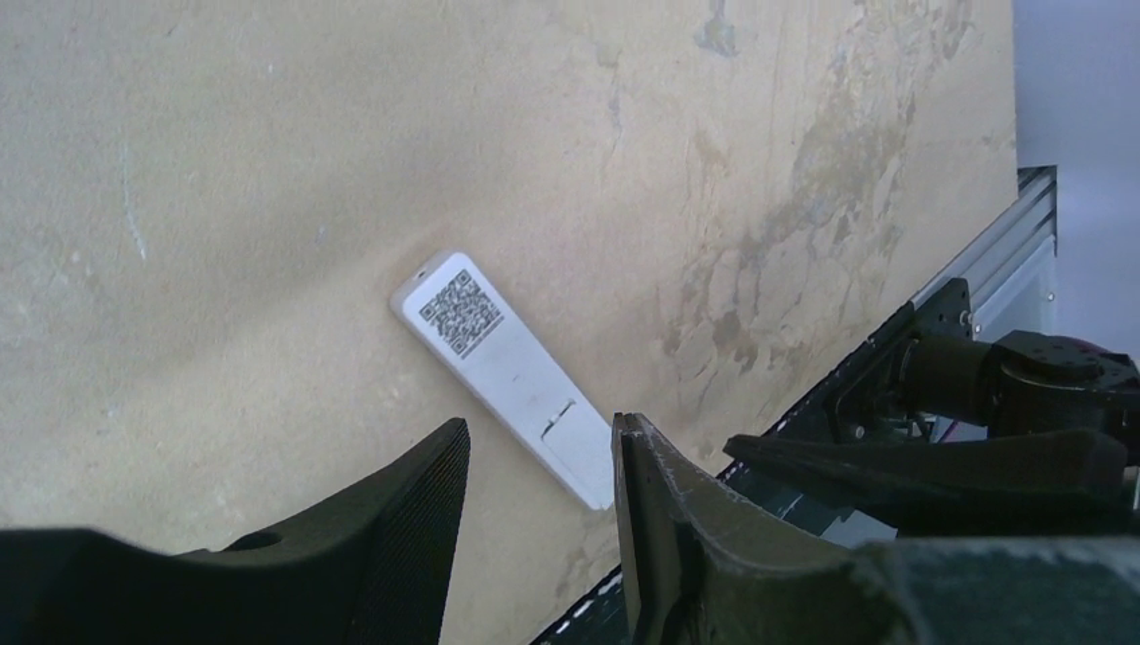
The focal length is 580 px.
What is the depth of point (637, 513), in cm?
10.6
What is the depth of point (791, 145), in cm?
36.0
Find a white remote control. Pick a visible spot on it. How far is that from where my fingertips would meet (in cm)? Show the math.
Where the fingertips would meet: at (547, 422), depth ≈ 14.8 cm
White remote control: at (449, 303), depth ≈ 23.2 cm
Forward = object depth - fingertip depth = 23.2 - 14.8 = 8.4 cm
Right of the fingertips ≈ -4.4 cm
Down from the fingertips ≈ -3.4 cm
Straight-line distance = √(forward² + right² + down²) = √(8.4² + (-4.4)² + (-3.4)²) = 10.1 cm
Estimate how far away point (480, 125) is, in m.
0.248
